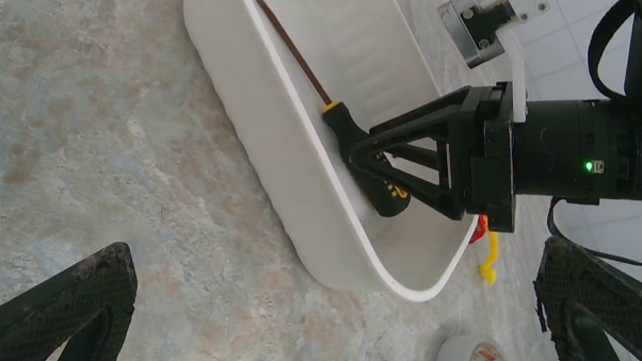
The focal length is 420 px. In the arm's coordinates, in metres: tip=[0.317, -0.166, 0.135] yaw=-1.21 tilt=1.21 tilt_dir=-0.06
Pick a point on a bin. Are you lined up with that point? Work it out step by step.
Bin: pixel (262, 161)
Where the gripper would land if lowered straight down: (107, 309)
Error right in the picture ≈ 0.057 m
Error up in the picture ≈ 0.081 m
Picture right, in the arm's axes = (cos(yaw), sin(yaw)) = (cos(-1.21), sin(-1.21)) = (0.353, -0.936)
Picture up, in the arm's axes = (-sin(yaw), cos(yaw)) = (0.936, 0.353)
Move = error right * picture right + error up * picture up = 0.057 * (0.353, -0.936) + 0.081 * (0.936, 0.353) = (0.096, -0.025) m
New position = tip + move = (0.317, -0.166) + (0.096, -0.025) = (0.413, -0.191) m
Length of the move = sqrt(0.096^2 + (-0.025)^2) = 0.099 m
Lined up (within 0.02 m)? 0.099 >= 0.02, so no
